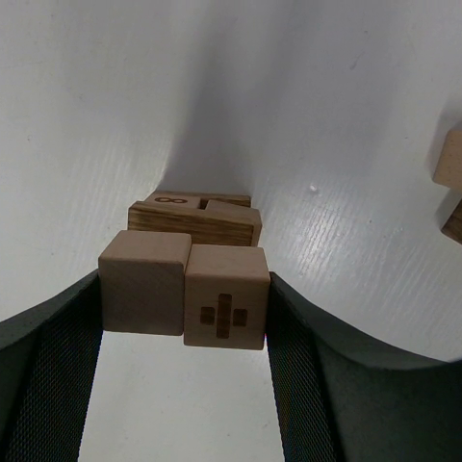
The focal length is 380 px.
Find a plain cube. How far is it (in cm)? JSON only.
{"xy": [143, 283], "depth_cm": 13.0}
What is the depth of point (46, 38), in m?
0.214
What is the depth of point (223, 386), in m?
0.276
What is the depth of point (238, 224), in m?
0.174
